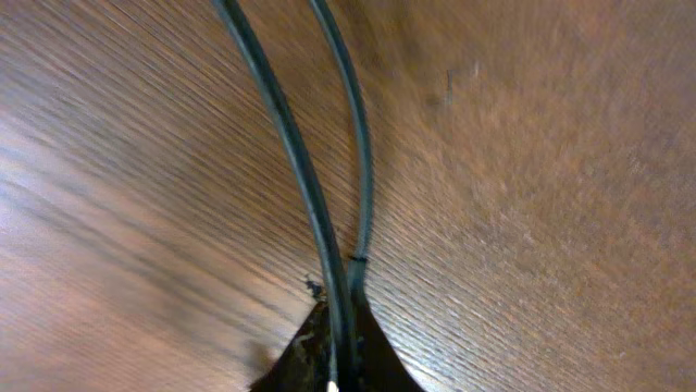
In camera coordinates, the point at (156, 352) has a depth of 11.1 centimeters.
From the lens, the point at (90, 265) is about 10.2 centimeters away.
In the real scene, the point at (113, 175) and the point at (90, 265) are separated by 2.8 centimeters, point to point.
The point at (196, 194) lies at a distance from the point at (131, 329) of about 4.8 centimeters.
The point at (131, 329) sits 10.8 centimeters from the camera.
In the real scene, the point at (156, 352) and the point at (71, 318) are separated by 2.6 centimeters, point to point.
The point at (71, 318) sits 10.5 centimeters from the camera.
